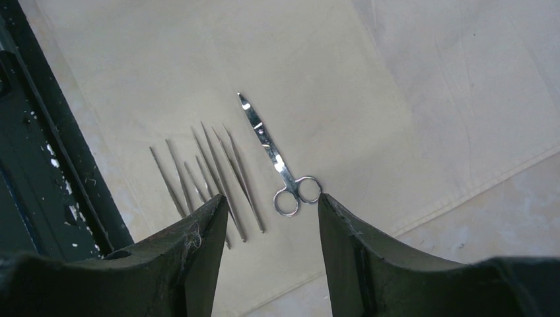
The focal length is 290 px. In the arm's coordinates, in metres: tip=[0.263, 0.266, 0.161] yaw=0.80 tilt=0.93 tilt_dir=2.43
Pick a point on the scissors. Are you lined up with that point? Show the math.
Scissors: pixel (292, 183)
Where the gripper would land if lowered straight down: (285, 189)
Gap right in the image ≈ 0.007 m
Gap up in the image ≈ 0.007 m
Image right, in the arm's axes = (cos(yaw), sin(yaw)) = (cos(0.80), sin(0.80)) = (0.697, 0.717)
Image up, in the arm's axes = (-sin(yaw), cos(yaw)) = (-0.717, 0.697)
Move = gap right × image right + gap up × image up = 0.007 × (0.697, 0.717) + 0.007 × (-0.717, 0.697) = (0.000, 0.010) m
Goal = tip + move = (0.263, 0.266) + (0.000, 0.010) = (0.263, 0.276) m
Distance to move = √(0.000² + 0.010²) = 0.010 m
Lined up (within 0.02 m)? 0.010 < 0.02, so yes
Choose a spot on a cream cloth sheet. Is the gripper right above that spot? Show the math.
Cream cloth sheet: pixel (399, 90)
Where the gripper would land if lowered straight down: (285, 189)
Gap right in the image ≈ 0.114 m
Gap up in the image ≈ 0.099 m
Image right, in the arm's axes = (cos(yaw), sin(yaw)) = (cos(0.80), sin(0.80)) = (0.697, 0.717)
Image up, in the arm's axes = (-sin(yaw), cos(yaw)) = (-0.717, 0.697)
Move = gap right × image right + gap up × image up = 0.114 × (0.697, 0.717) + 0.099 × (-0.717, 0.697) = (0.008, 0.151) m
Goal = tip + move = (0.263, 0.266) + (0.008, 0.151) = (0.271, 0.417) m
Distance to move = √(0.008² + 0.151²) = 0.151 m
Lined up (within 0.02 m)? 0.151 ≥ 0.02, so no
